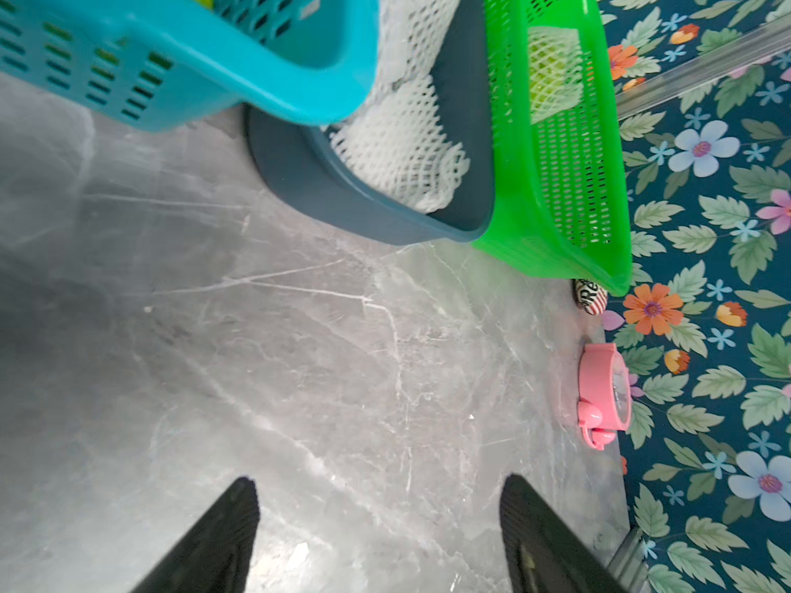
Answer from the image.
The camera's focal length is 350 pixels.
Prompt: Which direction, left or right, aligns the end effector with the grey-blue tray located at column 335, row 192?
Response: Left.

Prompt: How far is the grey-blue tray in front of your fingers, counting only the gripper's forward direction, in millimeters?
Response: 107 millimeters.

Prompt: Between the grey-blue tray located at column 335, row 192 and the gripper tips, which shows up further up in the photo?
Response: The grey-blue tray located at column 335, row 192.

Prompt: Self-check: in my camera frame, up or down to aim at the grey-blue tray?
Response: Up.

